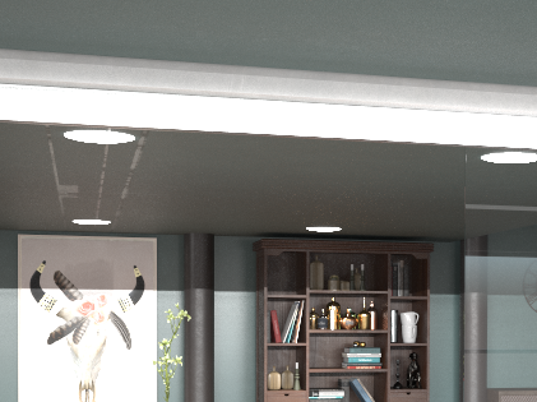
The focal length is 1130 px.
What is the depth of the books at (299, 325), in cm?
870.7
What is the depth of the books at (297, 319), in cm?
870.4
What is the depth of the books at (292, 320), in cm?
869.8
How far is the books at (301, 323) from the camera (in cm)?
870.7
